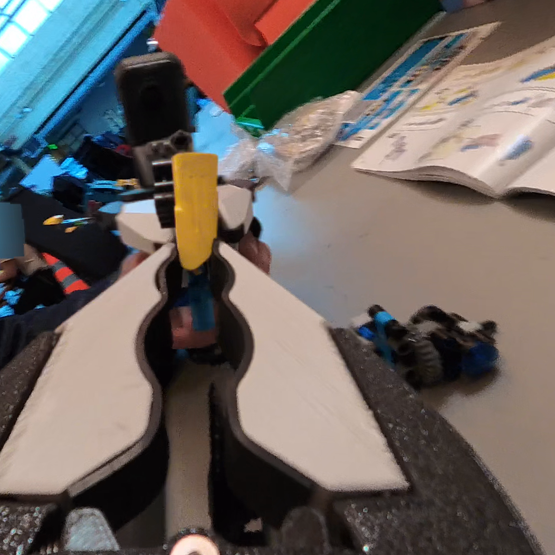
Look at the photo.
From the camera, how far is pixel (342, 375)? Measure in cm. 8.6 centimeters, roughly.
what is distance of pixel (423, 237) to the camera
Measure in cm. Roughly 29.9 centimeters from the viewpoint.
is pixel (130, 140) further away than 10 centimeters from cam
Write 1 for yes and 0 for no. 1
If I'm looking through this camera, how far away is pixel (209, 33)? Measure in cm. 74.2 centimeters, roughly.
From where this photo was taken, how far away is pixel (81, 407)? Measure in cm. Around 7.0 centimeters.
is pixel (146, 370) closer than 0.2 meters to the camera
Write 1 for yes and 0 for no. 1
